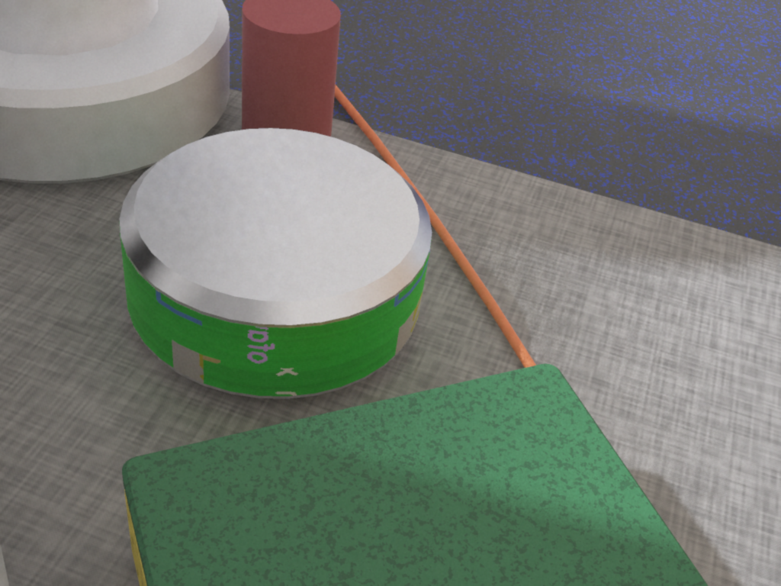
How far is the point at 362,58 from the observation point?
400 mm

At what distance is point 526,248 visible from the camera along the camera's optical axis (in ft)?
1.034

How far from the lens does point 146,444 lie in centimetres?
23.9

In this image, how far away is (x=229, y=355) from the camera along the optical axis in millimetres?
239

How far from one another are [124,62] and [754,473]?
0.742 feet

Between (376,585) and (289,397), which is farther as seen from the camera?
(289,397)

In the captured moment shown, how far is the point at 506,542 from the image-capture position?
0.192m

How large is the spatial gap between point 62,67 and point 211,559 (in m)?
0.184

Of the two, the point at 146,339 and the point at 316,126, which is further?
the point at 316,126

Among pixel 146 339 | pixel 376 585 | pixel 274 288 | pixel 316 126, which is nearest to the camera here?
pixel 376 585

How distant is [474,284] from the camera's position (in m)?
0.295

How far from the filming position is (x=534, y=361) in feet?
0.906

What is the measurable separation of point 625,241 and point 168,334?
0.160 m

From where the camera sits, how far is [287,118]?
0.330m

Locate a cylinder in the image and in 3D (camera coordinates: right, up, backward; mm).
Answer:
(289,64), at (-33, 76, -316)

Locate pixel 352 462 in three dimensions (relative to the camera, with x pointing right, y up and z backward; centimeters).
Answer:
(-0.8, -3.6, -20.2)

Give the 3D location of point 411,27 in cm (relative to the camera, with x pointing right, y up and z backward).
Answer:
(0.9, 11.8, -42.6)

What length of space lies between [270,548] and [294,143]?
13.6 cm
